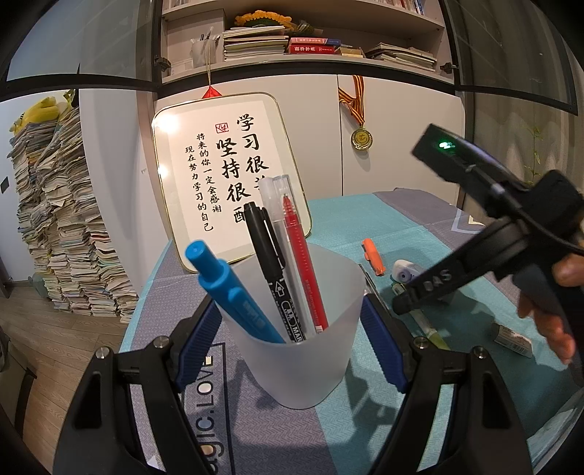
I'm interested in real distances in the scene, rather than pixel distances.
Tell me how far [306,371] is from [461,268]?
8.9 centimetres

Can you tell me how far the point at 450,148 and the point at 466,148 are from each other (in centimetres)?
1.1

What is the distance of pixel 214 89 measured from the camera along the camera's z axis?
443mm

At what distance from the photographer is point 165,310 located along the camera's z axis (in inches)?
8.24

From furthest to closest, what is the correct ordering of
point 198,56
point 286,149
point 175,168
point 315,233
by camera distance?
point 198,56 > point 315,233 > point 286,149 > point 175,168

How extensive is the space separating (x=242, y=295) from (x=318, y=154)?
0.588m

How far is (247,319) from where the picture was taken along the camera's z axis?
0.078 meters

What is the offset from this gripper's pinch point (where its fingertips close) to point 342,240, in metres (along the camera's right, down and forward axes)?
(0.070, -0.032, 0.182)

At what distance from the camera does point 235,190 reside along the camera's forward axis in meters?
0.283

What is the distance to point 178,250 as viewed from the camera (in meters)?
0.255

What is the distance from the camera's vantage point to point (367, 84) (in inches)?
19.99

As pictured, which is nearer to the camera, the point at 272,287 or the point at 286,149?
the point at 272,287

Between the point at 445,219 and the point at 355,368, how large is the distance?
331mm

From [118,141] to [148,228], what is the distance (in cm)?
26.9

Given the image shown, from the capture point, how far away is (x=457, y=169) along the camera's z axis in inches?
3.79

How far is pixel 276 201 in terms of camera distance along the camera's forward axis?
0.415 ft

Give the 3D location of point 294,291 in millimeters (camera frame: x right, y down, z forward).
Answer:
(0, 31, 128)

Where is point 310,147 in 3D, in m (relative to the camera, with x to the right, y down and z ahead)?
(0.046, -0.250, 0.581)

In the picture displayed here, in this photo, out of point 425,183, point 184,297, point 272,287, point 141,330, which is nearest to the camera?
point 272,287

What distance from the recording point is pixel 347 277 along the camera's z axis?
12.8 centimetres

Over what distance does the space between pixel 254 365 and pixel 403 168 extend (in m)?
0.727

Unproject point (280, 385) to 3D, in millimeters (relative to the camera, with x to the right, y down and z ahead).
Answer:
(-7, 80, 103)

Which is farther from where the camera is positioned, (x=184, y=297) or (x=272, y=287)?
(x=184, y=297)

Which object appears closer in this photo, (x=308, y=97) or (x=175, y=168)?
(x=175, y=168)

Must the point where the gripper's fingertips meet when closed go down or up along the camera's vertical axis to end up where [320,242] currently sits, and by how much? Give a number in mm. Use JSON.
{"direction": "up", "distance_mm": 29}

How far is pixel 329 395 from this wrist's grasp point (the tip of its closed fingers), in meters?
0.082

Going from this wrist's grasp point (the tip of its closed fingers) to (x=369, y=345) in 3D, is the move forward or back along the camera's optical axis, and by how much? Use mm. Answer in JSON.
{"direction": "forward", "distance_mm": 35}
